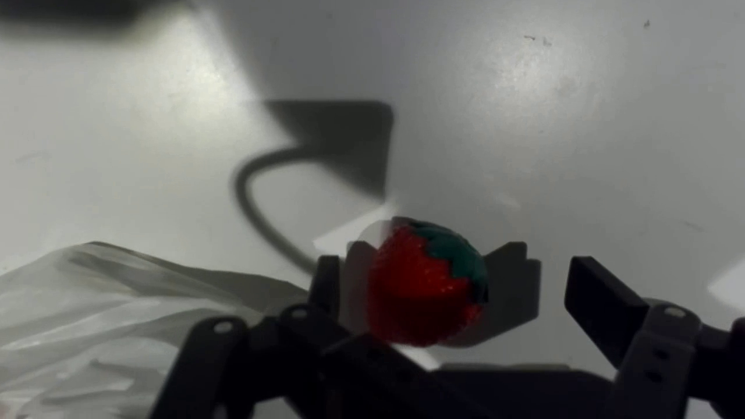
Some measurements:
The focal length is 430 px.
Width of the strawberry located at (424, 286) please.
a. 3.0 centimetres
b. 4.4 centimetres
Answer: b.
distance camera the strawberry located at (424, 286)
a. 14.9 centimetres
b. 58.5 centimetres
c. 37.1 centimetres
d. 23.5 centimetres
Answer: a.
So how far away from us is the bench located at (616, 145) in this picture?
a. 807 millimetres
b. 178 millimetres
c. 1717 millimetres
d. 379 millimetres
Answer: b.
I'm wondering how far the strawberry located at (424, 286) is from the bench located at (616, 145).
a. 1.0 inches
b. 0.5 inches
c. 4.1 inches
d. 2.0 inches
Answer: c.
